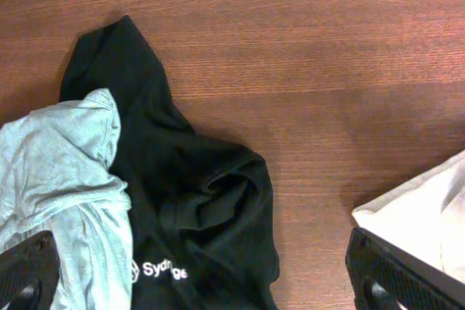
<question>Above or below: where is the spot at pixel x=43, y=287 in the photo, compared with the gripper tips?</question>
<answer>Below.</answer>
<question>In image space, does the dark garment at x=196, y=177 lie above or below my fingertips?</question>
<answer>Above.</answer>
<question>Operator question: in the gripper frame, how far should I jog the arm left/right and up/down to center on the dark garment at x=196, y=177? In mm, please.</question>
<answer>Left 7 mm and down 94 mm.</answer>
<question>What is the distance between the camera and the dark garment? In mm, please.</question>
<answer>295 mm.</answer>
